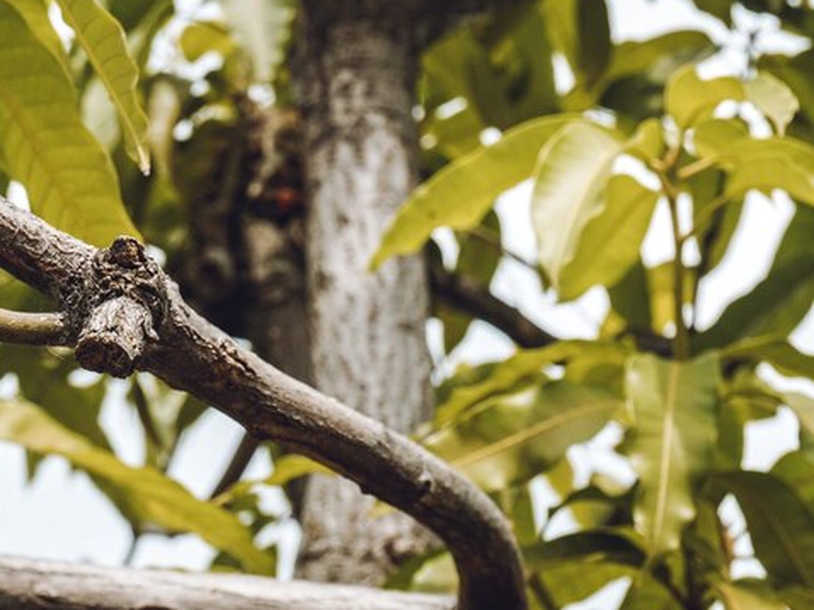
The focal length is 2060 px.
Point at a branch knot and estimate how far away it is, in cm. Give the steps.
Pixel: (121, 309)
Edges: (106, 372), (135, 241)
Span in pixels = √((135 − 106)² + (372 − 241)²) = 134 px
Real span ≈ 5.5 cm
Distance = focal length × real span ÷ span in pixels = 2060 × 5.5 ÷ 134 = 84.6 cm
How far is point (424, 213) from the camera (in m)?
1.20
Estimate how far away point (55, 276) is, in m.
0.85
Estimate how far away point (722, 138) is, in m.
1.21
